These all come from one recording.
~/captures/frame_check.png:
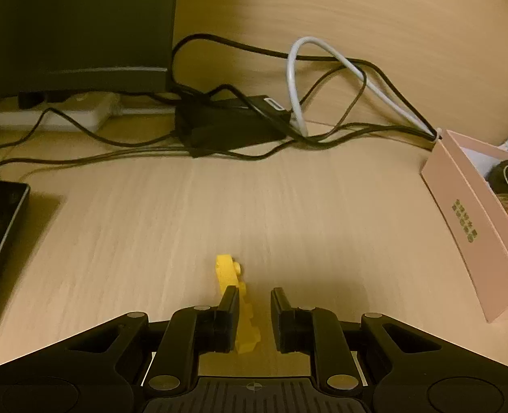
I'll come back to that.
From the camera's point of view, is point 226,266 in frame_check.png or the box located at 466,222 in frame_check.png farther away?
The box located at 466,222 in frame_check.png.

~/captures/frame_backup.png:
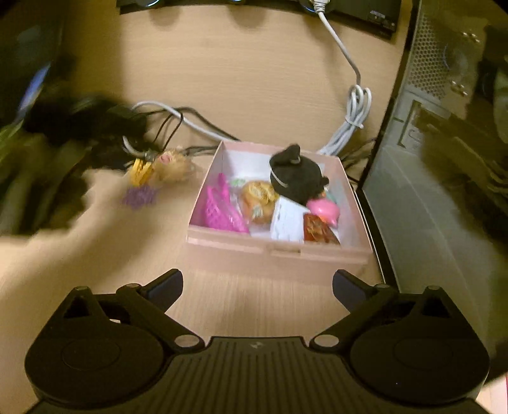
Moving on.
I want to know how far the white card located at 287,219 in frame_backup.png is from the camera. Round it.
Approx. 30 centimeters.

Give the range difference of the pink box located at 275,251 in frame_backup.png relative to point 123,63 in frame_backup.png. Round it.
Approx. -10 centimeters.

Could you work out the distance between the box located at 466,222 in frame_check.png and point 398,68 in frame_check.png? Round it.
Approx. 19 centimeters.

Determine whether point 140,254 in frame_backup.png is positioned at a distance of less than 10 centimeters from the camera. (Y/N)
N.

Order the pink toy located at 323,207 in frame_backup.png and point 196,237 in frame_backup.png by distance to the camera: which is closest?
Point 196,237 in frame_backup.png.

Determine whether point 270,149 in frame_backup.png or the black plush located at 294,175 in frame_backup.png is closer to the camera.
The black plush located at 294,175 in frame_backup.png.

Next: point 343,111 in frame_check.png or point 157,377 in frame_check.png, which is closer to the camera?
Point 157,377 in frame_check.png.

